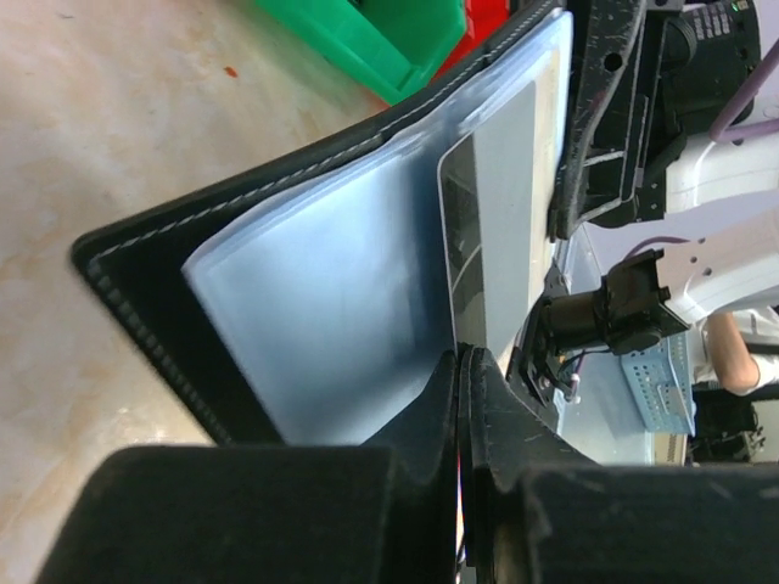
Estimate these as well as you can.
distance, fingertips to the card holder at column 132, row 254	0.087 metres
